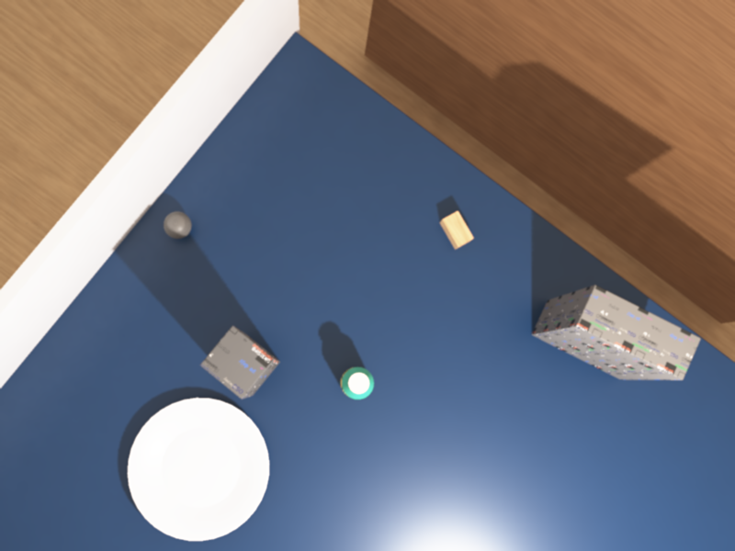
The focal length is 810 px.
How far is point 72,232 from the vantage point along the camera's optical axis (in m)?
1.083

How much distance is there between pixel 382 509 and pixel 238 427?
0.259 m

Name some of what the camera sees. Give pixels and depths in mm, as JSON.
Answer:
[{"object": "ball", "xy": [177, 225], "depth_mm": 1256}, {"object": "box", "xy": [240, 363], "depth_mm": 1085}, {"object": "plate", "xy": [198, 469], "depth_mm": 1250}]

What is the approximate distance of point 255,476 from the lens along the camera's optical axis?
1243 millimetres

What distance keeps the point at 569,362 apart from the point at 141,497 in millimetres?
704

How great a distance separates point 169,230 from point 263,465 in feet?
1.282

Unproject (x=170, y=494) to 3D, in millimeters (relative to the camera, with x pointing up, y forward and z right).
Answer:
(-337, 1242, -303)

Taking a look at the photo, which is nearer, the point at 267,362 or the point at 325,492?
the point at 267,362

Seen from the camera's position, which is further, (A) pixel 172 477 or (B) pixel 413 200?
(B) pixel 413 200

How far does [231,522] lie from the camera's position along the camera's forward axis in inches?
48.31

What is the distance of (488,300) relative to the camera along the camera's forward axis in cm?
131.7

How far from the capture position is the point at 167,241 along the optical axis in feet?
4.246

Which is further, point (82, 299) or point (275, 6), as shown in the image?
point (82, 299)

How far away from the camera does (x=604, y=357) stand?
3.942 ft

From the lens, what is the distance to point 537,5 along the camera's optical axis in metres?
1.355

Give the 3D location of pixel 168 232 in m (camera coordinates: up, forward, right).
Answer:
(0.067, 1.264, -0.311)

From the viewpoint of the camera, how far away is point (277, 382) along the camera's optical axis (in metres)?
1.278

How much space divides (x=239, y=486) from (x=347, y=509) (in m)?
0.172
